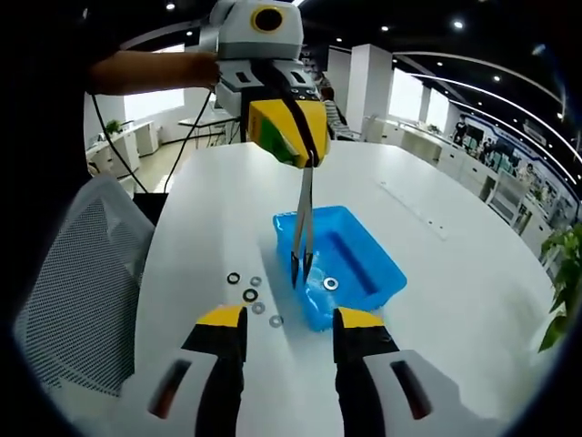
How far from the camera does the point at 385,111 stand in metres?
3.577

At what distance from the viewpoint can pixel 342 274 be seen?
26.1cm

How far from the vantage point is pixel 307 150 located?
0.097 meters

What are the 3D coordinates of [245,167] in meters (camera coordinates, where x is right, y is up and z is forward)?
(-0.139, 0.165, 0.554)

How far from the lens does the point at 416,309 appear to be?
210mm

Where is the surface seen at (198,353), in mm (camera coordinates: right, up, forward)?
(-37, -52, 56)

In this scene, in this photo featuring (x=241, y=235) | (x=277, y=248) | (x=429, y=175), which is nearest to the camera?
(x=277, y=248)

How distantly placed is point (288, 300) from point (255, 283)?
2.01 inches

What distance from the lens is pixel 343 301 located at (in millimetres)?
225

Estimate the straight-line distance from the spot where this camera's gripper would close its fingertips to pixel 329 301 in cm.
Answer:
11.5

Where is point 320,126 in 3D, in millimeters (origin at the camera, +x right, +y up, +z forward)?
(17, 57, 103)

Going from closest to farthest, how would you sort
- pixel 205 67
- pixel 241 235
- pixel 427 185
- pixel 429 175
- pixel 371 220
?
1. pixel 205 67
2. pixel 241 235
3. pixel 371 220
4. pixel 427 185
5. pixel 429 175

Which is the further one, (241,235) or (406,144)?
(406,144)

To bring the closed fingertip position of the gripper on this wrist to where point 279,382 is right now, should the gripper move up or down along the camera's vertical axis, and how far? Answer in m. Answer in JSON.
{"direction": "down", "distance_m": 0.099}

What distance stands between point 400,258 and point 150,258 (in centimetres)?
42.5

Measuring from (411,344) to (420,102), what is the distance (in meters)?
6.185

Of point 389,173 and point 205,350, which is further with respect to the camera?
point 389,173

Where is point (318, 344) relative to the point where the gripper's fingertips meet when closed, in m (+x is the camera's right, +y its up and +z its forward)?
(0.026, -0.073, 0.056)

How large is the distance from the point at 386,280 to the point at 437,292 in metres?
0.120

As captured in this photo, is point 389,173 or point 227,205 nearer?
point 227,205

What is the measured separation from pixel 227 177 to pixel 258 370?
17.99 inches

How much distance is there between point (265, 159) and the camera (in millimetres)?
617

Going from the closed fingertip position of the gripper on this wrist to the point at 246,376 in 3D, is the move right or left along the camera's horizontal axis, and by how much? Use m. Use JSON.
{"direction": "left", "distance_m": 0.050}

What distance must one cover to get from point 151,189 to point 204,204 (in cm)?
220.8

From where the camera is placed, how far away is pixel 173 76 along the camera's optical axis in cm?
16.1

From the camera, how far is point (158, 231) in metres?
0.305

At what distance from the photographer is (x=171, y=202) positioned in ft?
1.268
